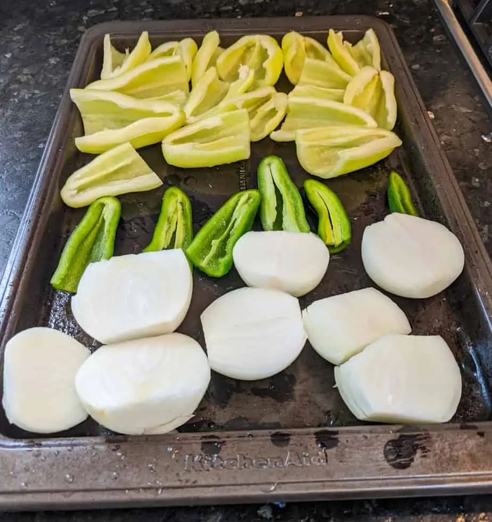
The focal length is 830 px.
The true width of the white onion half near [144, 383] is 0.083 metres.
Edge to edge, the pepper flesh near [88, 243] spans 0.033 metres.
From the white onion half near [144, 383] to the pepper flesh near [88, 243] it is 0.141 metres.
